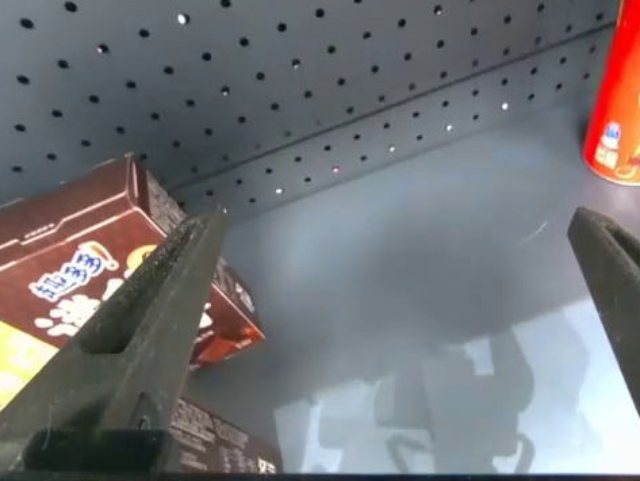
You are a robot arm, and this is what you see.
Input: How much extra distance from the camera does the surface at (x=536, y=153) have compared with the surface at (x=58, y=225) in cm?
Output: 14.2
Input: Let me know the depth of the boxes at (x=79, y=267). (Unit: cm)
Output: 21.1
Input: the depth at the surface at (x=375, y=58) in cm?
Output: 30.4
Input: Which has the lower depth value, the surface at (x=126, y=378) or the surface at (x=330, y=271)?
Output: surface at (x=126, y=378)
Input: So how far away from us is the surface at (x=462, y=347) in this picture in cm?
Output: 27.5
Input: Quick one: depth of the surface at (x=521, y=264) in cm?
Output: 29.5
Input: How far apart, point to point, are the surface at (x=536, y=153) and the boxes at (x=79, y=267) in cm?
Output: 31.8
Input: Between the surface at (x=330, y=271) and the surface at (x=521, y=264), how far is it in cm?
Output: 13.4
